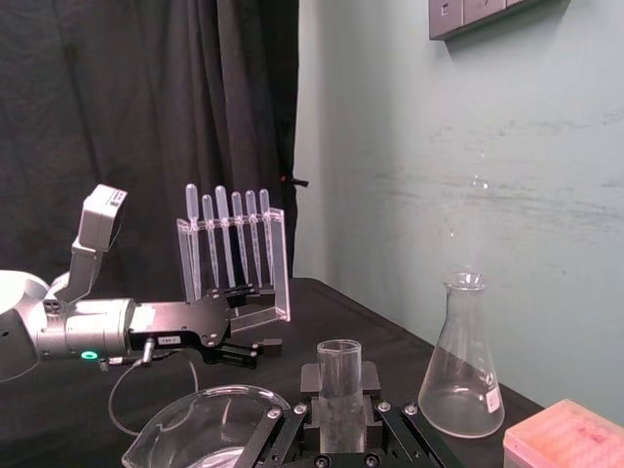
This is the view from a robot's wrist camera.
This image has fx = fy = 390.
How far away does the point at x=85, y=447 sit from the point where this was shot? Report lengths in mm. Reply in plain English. From the lens, the point at x=85, y=447 is about 383 millimeters away.
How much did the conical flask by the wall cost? The photo can't tell me what the flask cost.
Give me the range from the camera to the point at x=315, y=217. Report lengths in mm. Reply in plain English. The point at x=315, y=217 has a depth from the camera of 1393 millimeters.
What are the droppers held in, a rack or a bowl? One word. Rack
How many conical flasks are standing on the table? There is one conical flask on the table.
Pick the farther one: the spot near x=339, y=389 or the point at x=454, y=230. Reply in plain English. Looking at the spot near x=339, y=389 and the point at x=454, y=230, the one further back is the point at x=454, y=230.
